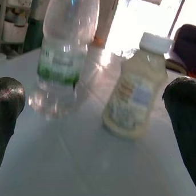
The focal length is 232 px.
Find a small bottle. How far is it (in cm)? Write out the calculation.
Position in the image: (134, 91)
Opposite edges: (119, 135), (157, 36)
Span in the image = sqrt((157 - 119)^2 + (135 - 36)^2) = 106 px
True span ≈ 12.5 cm
Depth = focal length * true span / span in the image = 232 * 12.5 / 106 = 27.4 cm
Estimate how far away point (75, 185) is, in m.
0.198
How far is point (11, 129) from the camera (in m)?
0.086
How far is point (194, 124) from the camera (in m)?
0.078
